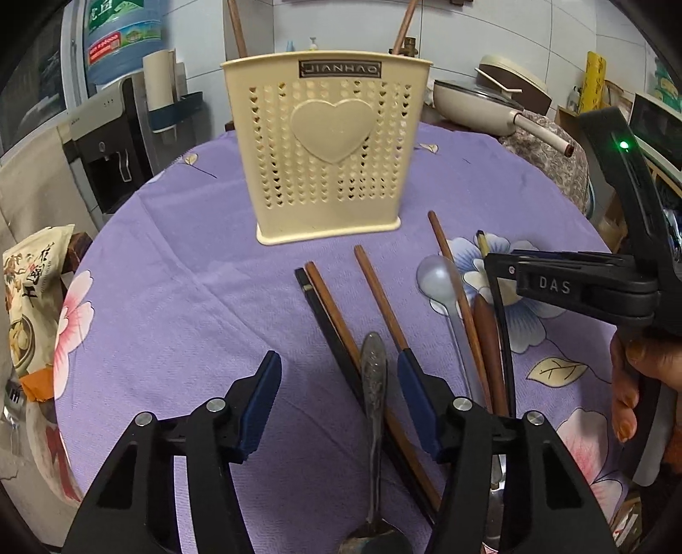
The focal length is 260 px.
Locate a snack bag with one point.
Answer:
[30,298]

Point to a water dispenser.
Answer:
(115, 128)

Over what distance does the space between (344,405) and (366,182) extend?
0.16 m

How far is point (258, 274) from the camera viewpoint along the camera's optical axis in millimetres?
195

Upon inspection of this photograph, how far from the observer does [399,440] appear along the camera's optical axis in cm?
11.6

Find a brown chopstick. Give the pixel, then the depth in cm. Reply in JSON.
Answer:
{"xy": [380, 298], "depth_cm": 17.7}

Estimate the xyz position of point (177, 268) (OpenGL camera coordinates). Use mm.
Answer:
(-143, 16, -198)

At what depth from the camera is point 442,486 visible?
3.88 inches

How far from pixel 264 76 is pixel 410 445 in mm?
225

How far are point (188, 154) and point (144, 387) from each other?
422mm

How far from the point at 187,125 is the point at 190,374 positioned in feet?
2.75

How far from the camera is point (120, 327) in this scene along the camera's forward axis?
15.6 centimetres

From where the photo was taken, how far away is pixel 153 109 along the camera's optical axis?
1.365 feet

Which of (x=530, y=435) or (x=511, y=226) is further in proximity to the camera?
(x=511, y=226)

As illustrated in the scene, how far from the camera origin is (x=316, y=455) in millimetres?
114

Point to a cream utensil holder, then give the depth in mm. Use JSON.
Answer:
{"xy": [328, 149], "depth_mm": 165}

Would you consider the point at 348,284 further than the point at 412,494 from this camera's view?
Yes

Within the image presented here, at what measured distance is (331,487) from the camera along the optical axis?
102 mm

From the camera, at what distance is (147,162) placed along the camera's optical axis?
20.11 inches

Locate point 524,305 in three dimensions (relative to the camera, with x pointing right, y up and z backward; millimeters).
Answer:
(151, -15, -176)

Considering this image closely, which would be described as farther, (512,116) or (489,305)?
(512,116)
